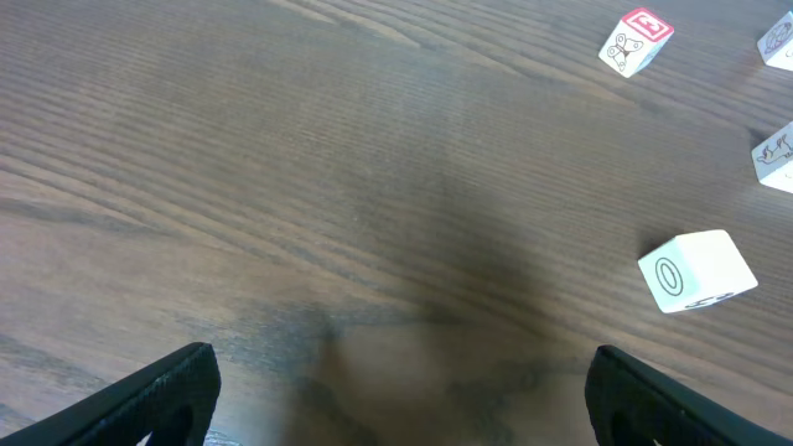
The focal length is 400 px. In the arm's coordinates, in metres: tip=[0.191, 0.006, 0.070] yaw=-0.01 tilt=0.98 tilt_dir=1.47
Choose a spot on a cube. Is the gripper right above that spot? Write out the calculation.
Cube: pixel (770, 42)
Going straight down, the gripper lands at: (368, 403)
Error right in the image ≈ 0.312 m
Error up in the image ≈ 0.276 m
Image right, in the arm's axes = (cos(yaw), sin(yaw)) = (cos(-0.01), sin(-0.01)) = (1.000, -0.010)
Image up, in the arm's axes = (-sin(yaw), cos(yaw)) = (0.010, 1.000)
Move = error right × image right + error up × image up = 0.312 × (1.000, -0.010) + 0.276 × (0.010, 1.000) = (0.315, 0.273) m
Target = tip + move = (0.191, 0.006) + (0.315, 0.273) = (0.506, 0.279) m
Distance to move = √(0.315² + 0.273²) = 0.417 m
Lined up (within 0.02 m)? 0.417 ≥ 0.02, so no
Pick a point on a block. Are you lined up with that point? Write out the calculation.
Block: pixel (695, 270)
Going straight down, the gripper lands at: (368, 403)
Error right in the image ≈ 0.145 m
Error up in the image ≈ 0.056 m
Image right, in the arm's axes = (cos(yaw), sin(yaw)) = (cos(-0.01), sin(-0.01)) = (1.000, -0.010)
Image up, in the arm's axes = (-sin(yaw), cos(yaw)) = (0.010, 1.000)
Move = error right × image right + error up × image up = 0.145 × (1.000, -0.010) + 0.056 × (0.010, 1.000) = (0.146, 0.055) m
Target = tip + move = (0.191, 0.006) + (0.146, 0.055) = (0.337, 0.061) m
Distance to move = √(0.146² + 0.055²) = 0.156 m
Lined up (within 0.02 m)? 0.156 ≥ 0.02, so no
